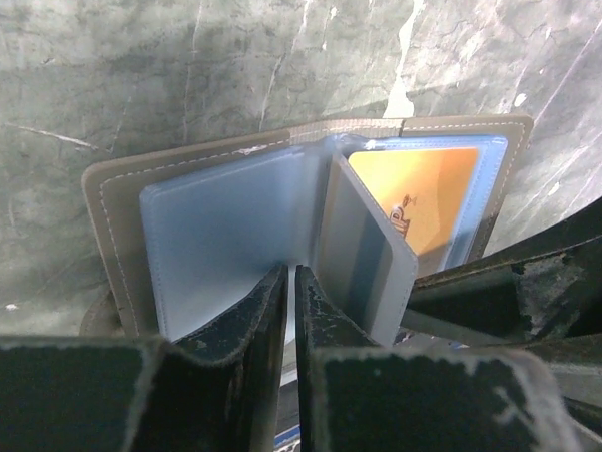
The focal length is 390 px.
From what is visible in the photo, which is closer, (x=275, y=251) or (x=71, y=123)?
(x=71, y=123)

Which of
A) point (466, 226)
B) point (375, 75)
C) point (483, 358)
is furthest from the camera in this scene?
point (466, 226)

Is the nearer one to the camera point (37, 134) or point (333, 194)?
point (37, 134)

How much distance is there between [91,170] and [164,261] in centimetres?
3.1

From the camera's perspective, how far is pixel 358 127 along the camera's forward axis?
13.6 centimetres

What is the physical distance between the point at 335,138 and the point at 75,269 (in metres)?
0.09

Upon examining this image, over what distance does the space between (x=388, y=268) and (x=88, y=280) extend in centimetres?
8.6

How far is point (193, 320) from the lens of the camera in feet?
0.43

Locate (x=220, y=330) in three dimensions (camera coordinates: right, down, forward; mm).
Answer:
(-17, 22, 83)

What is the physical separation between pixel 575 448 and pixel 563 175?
278 mm

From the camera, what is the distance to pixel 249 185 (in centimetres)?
11.9

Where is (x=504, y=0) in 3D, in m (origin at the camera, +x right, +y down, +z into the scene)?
(0.076, -0.084, 0.143)

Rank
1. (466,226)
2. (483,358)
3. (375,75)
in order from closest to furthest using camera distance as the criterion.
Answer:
(483,358)
(375,75)
(466,226)

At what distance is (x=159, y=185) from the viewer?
0.342 feet

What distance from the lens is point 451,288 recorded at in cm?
14.2

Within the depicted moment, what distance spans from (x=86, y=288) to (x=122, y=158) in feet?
0.14

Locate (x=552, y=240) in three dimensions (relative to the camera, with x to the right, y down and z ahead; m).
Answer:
(0.089, 0.005, 0.137)

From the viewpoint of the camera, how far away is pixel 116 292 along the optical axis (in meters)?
0.12

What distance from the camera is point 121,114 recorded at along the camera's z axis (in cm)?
9.6

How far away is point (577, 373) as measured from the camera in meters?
0.10

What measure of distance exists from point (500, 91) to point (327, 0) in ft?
0.34

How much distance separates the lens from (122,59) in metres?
0.09
